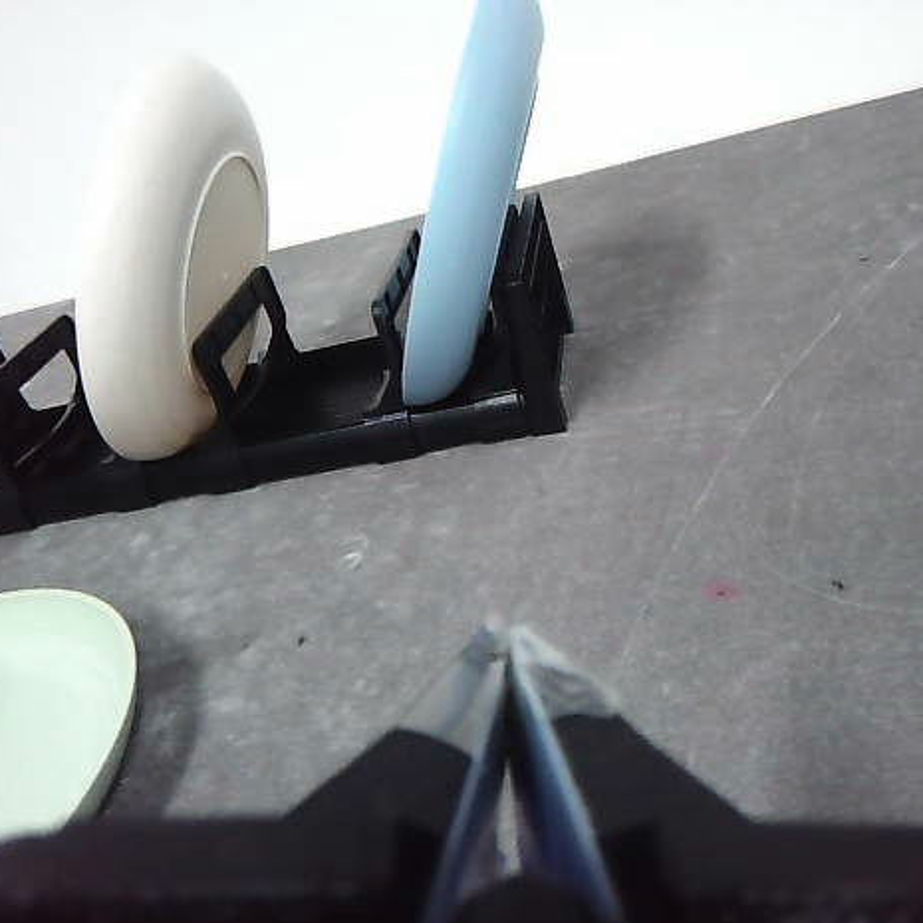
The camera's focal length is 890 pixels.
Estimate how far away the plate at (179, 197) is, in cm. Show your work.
True span: about 18.3 cm
Opposite edges: (151, 459), (195, 60)
Span in pixels = sqrt((195 - 151)^2 + (459 - 60)^2) = 401 px
Distance from the camera = focal length * true span / span in pixels = 890 * 18.3 / 401 = 40.6 cm
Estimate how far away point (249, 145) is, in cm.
44.2
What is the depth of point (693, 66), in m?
0.68
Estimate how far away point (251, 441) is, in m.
0.45
